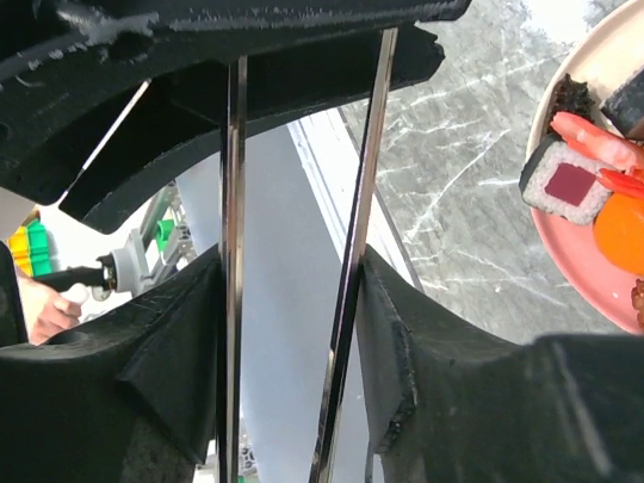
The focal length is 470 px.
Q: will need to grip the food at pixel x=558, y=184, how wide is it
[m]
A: About 0.046 m across.
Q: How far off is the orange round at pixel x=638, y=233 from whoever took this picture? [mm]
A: 243 mm, roughly.
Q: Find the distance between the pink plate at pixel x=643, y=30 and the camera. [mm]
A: 264 mm from the camera.
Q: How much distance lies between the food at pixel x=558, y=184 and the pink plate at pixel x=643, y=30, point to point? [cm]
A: My estimate is 10.0 cm.
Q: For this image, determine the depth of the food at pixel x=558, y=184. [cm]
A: It's about 26.6 cm away.
